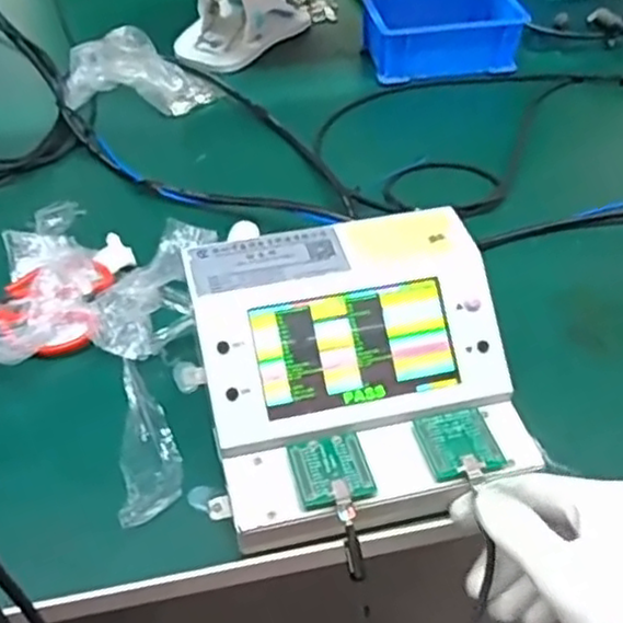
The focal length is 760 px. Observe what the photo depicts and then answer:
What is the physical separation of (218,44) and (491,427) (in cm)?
52.8

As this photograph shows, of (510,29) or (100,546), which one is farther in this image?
(510,29)

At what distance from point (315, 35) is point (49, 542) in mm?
629

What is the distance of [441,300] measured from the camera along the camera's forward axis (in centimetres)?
43.8

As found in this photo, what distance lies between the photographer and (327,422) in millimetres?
416

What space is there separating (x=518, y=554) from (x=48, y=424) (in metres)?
0.275

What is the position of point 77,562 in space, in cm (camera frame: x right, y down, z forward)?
(-11.9, 12.7, 37.2)

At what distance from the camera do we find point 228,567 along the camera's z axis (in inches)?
15.28

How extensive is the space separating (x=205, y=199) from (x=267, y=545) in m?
0.299

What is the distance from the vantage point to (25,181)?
0.631 meters

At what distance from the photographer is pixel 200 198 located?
0.600 meters

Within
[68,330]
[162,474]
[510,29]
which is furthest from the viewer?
[510,29]

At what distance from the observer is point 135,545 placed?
0.388m

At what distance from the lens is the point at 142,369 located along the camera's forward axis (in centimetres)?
47.5

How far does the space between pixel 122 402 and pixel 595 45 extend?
2.066ft

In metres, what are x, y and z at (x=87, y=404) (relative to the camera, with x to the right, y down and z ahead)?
(-0.137, 0.057, 0.457)

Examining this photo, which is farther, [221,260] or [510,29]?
[510,29]

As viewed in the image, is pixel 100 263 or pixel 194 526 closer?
pixel 194 526

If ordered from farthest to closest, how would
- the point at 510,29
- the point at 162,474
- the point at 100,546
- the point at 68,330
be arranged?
the point at 510,29, the point at 68,330, the point at 162,474, the point at 100,546

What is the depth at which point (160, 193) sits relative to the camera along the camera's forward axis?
0.606m

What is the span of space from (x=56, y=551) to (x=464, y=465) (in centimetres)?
21.6

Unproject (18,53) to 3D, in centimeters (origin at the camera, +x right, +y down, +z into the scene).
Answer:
(-30.1, -26.4, 78.9)

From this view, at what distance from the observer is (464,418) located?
0.422 m
